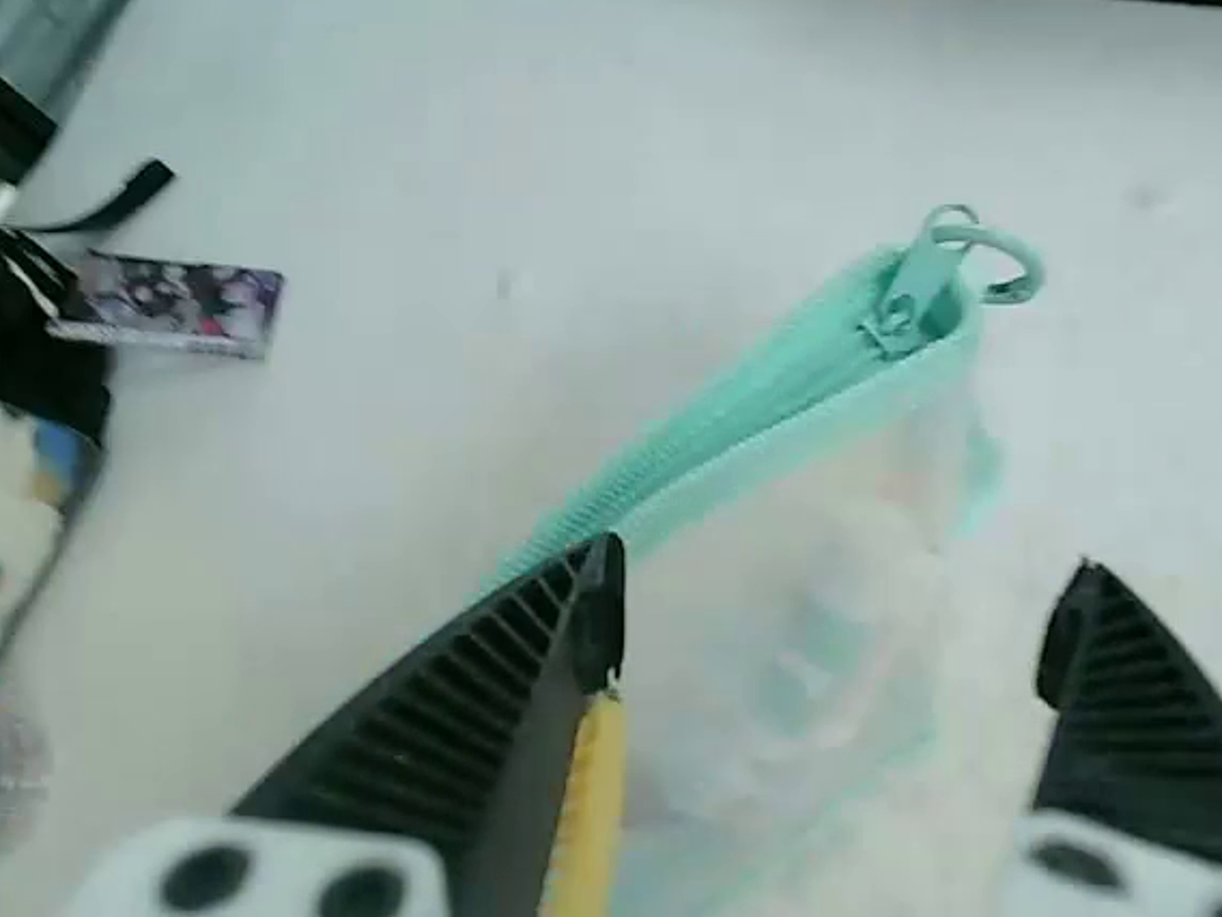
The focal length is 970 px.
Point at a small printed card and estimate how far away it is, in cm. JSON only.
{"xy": [171, 298], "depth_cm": 49.9}
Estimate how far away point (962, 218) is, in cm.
41.2
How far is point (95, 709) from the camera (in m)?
0.437
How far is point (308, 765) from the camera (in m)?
0.085
